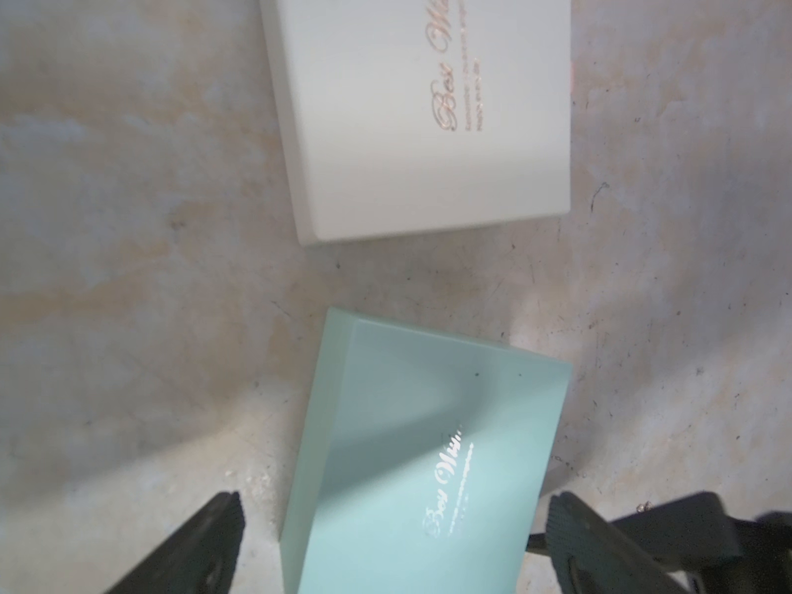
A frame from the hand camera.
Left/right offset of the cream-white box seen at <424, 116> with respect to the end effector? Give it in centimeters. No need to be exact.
I'd say 1 cm to the right.
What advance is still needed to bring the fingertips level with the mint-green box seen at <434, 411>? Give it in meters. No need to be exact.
The mint-green box seen at <434, 411> is 0.02 m ahead.
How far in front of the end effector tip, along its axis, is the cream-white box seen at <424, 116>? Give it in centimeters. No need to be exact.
4 cm along the approach axis.
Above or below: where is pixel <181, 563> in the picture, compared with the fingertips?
In the picture, pixel <181, 563> is below the fingertips.
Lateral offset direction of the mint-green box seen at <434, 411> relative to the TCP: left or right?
Right, I think.
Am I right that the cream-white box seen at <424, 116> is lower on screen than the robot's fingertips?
No.
